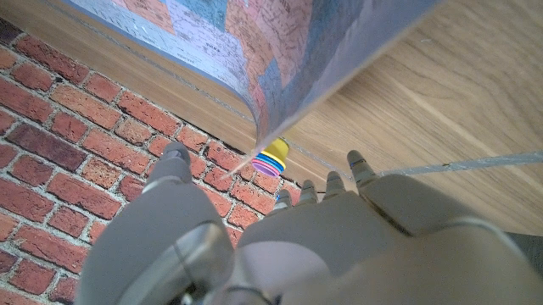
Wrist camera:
<question>distance camera the surface at <468, 77>
Use millimeters. A rough figure will do.</question>
<answer>approx. 153 mm</answer>
<question>With the surface at <148, 77> as zero, what's the depth of the surface at <91, 94>, in millimeters? A rough figure will do.</question>
<answer>approx. 121 mm</answer>
<question>How far off is the surface at <300, 132> from whoever took this picture, in millimeters? A rough figure will do.</question>
<answer>approx. 358 mm</answer>
<question>Which would the camera see as farther away: the surface at <105, 23> or the surface at <429, 120>?</question>
<answer>the surface at <105, 23></answer>
<question>Judge whether the surface at <394, 102> lies more than 500 mm away from the camera.</question>
<answer>no</answer>
